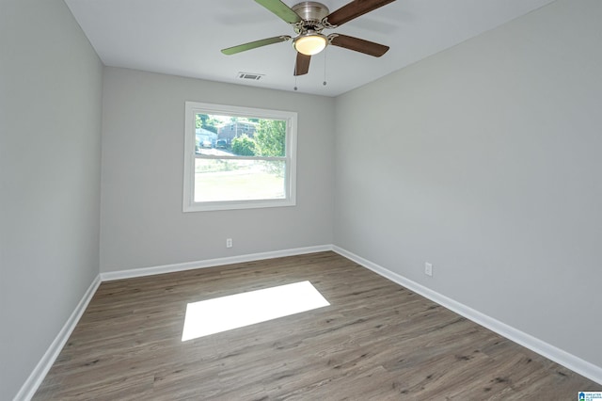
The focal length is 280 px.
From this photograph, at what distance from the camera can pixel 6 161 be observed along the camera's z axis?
1365 millimetres

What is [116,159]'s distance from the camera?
338 centimetres

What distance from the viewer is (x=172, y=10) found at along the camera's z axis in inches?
84.7

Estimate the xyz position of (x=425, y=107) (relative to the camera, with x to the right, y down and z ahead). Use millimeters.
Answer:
(1328, -988, 3023)

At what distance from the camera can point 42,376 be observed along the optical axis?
5.82 ft

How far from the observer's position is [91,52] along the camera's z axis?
9.09 ft

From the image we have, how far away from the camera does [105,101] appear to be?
330 centimetres

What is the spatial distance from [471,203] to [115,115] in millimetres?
3965

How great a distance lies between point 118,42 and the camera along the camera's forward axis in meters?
2.69

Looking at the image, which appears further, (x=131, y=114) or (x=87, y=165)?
(x=131, y=114)

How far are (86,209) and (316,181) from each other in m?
3.01

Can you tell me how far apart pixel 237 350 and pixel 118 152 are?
2.72 metres

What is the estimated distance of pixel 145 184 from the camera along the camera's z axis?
354cm

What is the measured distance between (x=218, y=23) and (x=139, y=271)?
9.73 ft

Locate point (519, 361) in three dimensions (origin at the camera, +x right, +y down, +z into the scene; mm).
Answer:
(1549, 1143, 2010)

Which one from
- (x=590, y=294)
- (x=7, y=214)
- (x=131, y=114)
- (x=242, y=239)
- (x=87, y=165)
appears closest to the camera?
(x=7, y=214)

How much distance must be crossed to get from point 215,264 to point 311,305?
172 cm

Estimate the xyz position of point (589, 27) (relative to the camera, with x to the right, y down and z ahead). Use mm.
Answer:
(1861, -1114, 1831)

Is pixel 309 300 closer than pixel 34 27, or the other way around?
pixel 34 27

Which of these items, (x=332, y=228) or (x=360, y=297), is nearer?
(x=360, y=297)

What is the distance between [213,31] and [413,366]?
3.06 m

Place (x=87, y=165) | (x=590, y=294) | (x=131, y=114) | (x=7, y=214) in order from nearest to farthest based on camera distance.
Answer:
(x=7, y=214)
(x=590, y=294)
(x=87, y=165)
(x=131, y=114)

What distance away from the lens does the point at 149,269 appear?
359 centimetres
